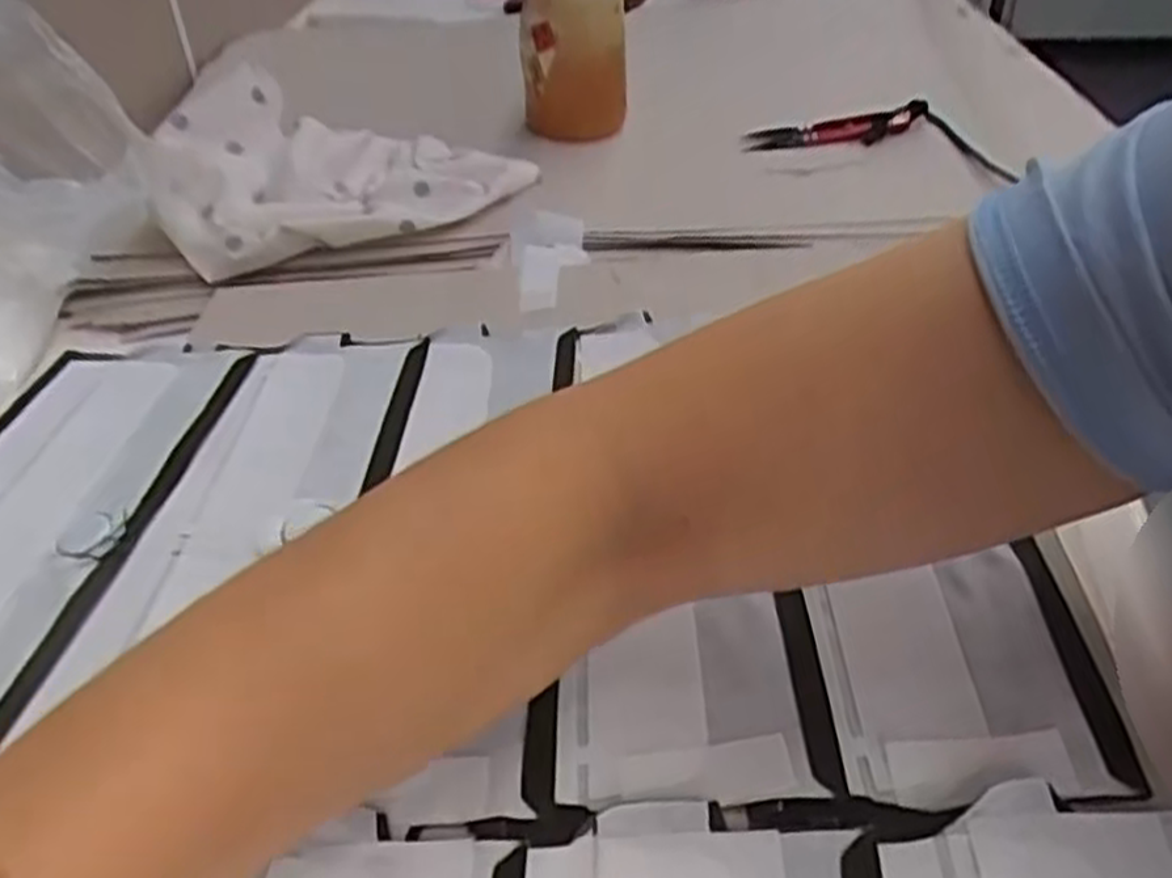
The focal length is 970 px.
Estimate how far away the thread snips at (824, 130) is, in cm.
61.8
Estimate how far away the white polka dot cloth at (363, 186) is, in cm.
58.2
